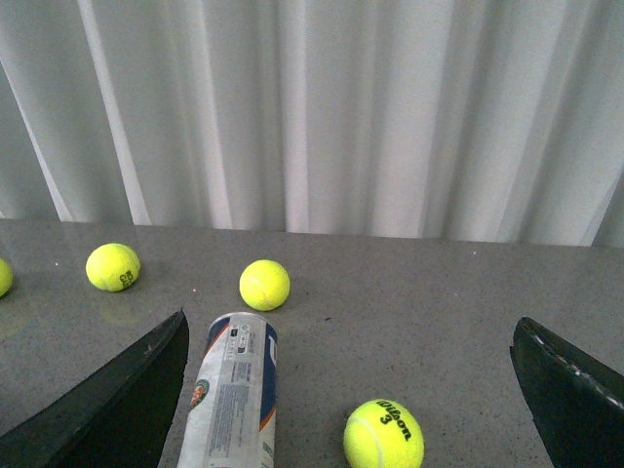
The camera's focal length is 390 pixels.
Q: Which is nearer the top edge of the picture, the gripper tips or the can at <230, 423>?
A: the gripper tips
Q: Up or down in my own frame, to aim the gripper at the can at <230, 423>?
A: down
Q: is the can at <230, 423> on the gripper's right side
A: nope
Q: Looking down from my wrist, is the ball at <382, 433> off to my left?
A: nope
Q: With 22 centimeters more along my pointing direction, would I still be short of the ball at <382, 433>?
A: nope
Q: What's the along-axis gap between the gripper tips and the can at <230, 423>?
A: 105 millimeters
